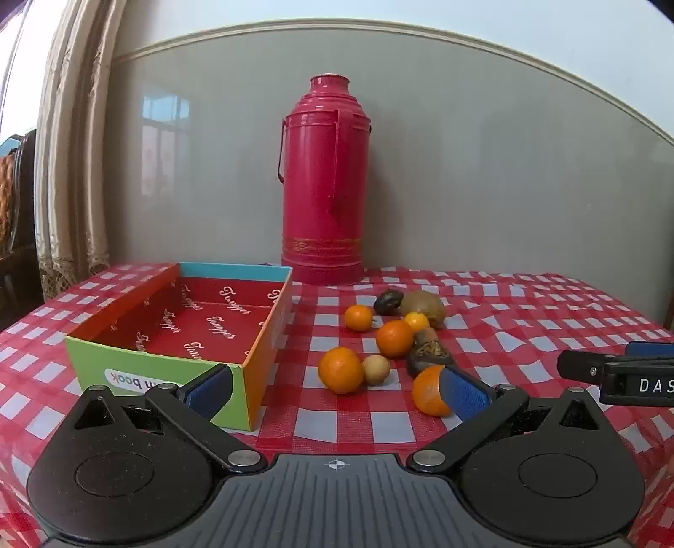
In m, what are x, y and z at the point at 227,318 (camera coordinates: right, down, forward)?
(-0.136, 0.034, 0.374)

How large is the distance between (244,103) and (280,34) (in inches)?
7.18

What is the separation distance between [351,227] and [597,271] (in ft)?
2.388

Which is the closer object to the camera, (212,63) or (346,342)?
(346,342)

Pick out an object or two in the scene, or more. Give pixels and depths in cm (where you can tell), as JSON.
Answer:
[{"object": "curtain", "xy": [71, 139]}, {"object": "red-checked tablecloth", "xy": [526, 320], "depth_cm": 41.0}, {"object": "kiwi", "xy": [423, 308], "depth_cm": 36.4}, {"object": "small pale round fruit", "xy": [376, 370], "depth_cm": 25.7}, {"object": "colourful cardboard box", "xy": [168, 366], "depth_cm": 18.1}, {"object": "tall red thermos flask", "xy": [322, 181], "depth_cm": 46.0}]

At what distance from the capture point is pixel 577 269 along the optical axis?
662 mm

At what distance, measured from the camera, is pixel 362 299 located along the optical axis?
463 millimetres

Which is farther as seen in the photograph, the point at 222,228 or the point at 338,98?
the point at 222,228

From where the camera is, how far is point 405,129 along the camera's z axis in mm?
576

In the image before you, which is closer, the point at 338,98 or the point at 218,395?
the point at 218,395

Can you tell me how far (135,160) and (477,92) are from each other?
0.797m

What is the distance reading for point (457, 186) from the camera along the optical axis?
0.611 metres

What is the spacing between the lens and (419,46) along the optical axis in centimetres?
51.4

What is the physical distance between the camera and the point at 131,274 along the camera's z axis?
53.3cm

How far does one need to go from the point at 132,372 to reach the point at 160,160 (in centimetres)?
59.2

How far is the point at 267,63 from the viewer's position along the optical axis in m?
0.528

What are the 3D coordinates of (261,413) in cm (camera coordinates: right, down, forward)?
(-5.8, 9.3, 22.4)

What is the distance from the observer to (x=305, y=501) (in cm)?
4.8
